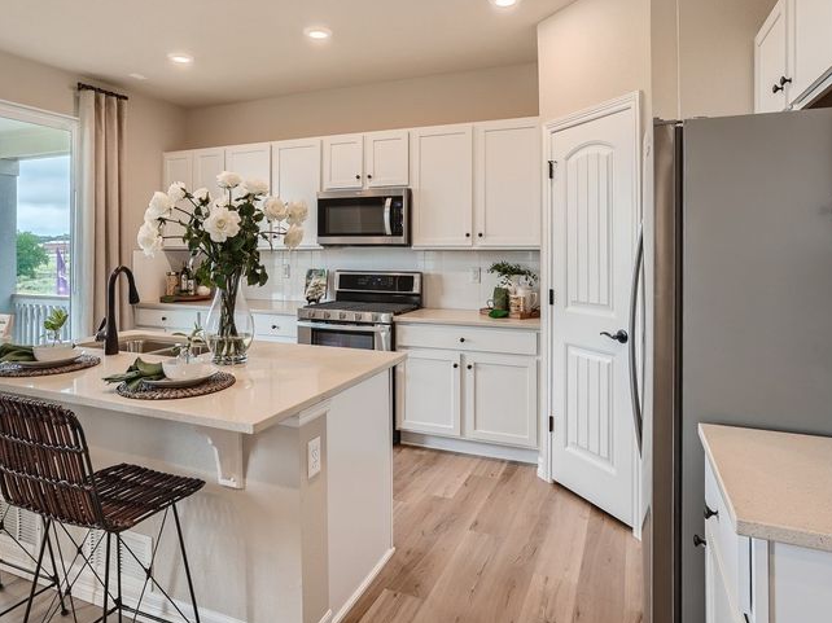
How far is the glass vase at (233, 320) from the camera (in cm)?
212.1
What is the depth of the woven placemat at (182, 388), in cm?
172.8
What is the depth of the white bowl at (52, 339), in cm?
214.6
